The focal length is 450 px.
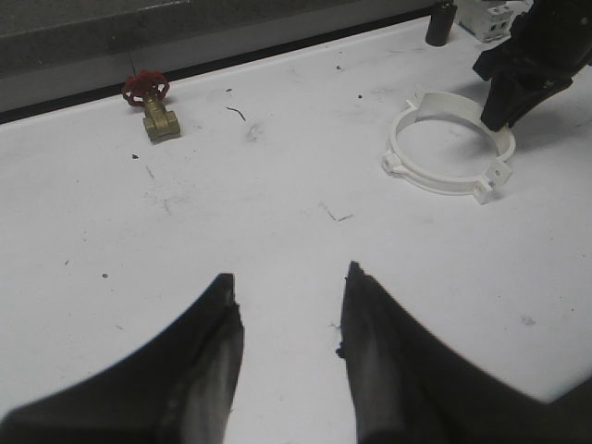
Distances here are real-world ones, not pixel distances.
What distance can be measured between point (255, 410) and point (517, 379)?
0.191 m

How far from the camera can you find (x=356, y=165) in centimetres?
47.6

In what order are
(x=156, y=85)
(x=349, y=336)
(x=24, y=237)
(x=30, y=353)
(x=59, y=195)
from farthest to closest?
(x=156, y=85)
(x=59, y=195)
(x=24, y=237)
(x=30, y=353)
(x=349, y=336)

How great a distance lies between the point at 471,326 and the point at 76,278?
324 millimetres

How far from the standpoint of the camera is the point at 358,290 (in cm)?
11.5

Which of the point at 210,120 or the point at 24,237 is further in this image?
the point at 210,120

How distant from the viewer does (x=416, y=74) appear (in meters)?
0.584

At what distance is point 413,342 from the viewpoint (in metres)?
0.086

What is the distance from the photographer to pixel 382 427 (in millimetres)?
86

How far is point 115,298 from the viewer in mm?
370

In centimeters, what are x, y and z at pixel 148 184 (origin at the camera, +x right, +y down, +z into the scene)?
(-14.7, -1.7, 45.2)

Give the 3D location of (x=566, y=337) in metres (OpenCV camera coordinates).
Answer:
(0.210, 0.106, 0.356)

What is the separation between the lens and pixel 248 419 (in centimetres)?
31.4

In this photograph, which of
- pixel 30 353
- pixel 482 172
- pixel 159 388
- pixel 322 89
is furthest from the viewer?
pixel 322 89

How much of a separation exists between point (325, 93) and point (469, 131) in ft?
0.568

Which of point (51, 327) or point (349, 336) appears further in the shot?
point (51, 327)

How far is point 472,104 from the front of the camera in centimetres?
50.7

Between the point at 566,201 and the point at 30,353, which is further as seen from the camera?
the point at 566,201

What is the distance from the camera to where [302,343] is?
350 millimetres

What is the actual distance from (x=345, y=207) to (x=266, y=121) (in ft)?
0.493

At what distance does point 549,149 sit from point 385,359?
1.609 ft

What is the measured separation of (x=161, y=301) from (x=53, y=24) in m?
0.305

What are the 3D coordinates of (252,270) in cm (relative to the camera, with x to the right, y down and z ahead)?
(-3.9, 6.0, 39.1)
